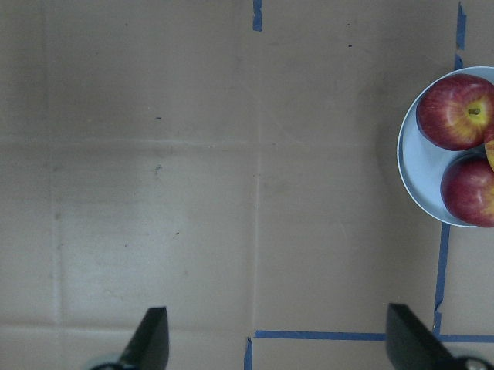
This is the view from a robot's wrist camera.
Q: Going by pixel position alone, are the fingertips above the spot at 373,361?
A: Yes.
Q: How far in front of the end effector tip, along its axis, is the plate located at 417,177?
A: Estimated 0.264 m.
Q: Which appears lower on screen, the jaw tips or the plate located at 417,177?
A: The jaw tips are lower in the shot.
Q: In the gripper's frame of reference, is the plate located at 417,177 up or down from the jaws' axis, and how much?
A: The gripper should go 0.043 m up.
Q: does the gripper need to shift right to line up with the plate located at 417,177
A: Yes
